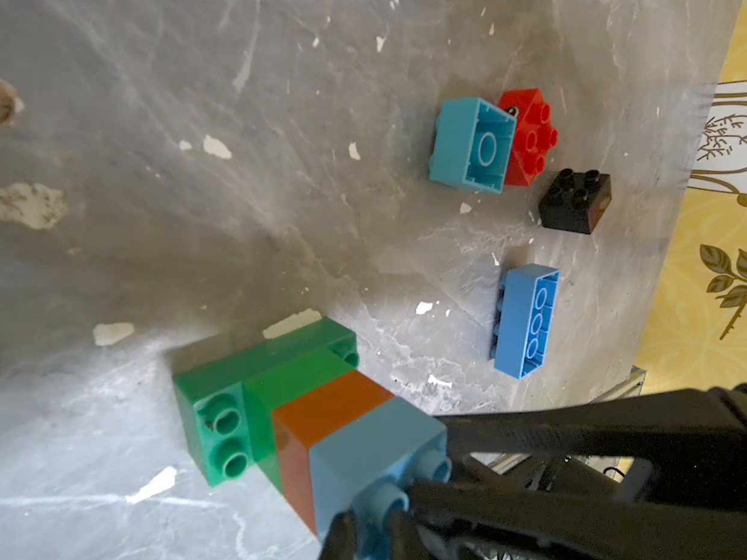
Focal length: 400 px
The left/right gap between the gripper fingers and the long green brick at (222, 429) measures 45 mm to the left.
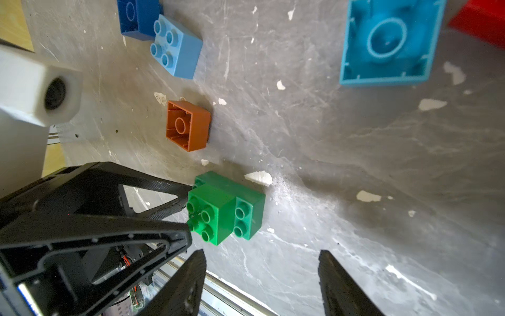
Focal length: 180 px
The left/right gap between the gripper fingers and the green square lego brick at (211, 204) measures 33 mm to the left.
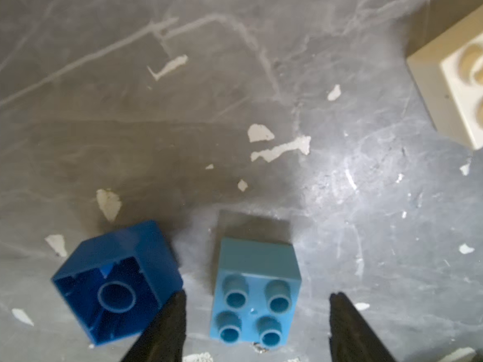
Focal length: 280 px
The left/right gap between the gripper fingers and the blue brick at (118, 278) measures 47 mm to the left.
